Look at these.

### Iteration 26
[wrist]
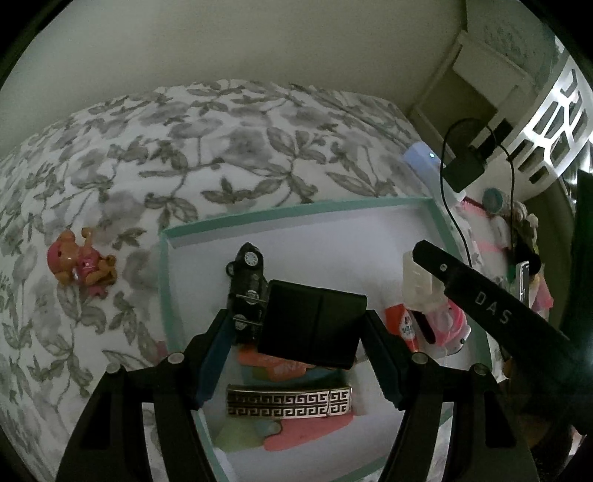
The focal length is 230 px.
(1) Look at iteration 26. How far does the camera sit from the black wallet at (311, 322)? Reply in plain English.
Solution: Maybe 10.6 cm.
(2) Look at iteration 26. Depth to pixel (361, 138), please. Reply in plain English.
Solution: Its depth is about 29.6 cm.

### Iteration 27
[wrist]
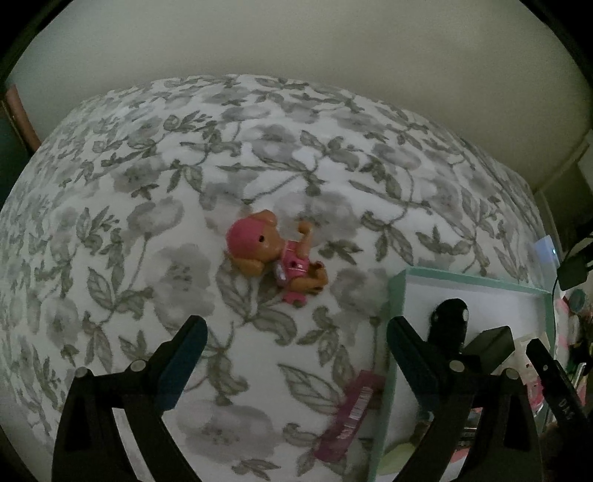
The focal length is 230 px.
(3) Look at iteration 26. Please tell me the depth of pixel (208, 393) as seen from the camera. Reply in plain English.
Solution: Depth: 6.6 cm.
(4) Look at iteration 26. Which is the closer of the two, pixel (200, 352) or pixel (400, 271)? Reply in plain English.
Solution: Closer: pixel (200, 352)
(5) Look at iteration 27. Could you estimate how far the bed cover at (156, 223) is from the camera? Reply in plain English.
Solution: The depth is 18.8 cm.
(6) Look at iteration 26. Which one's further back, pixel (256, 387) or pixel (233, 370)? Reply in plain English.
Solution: My answer is pixel (233, 370).
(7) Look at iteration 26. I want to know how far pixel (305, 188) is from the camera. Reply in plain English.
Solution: Depth: 23.3 cm.
